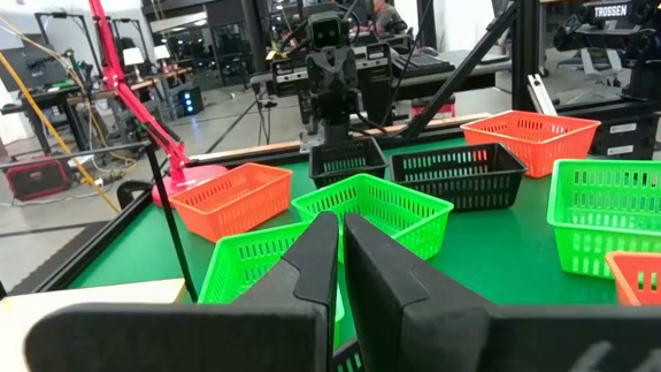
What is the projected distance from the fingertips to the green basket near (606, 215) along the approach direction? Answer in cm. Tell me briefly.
26.4 centimetres or so.
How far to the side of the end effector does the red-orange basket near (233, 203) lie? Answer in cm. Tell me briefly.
Approximately 10.1 centimetres to the left.
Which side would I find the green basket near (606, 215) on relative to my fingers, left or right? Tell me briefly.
I'd say right.
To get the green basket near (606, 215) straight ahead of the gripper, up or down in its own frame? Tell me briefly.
Go down.
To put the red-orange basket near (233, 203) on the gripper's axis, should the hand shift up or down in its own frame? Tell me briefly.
Move the gripper down.
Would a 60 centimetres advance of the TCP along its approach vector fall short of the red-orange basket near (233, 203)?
No
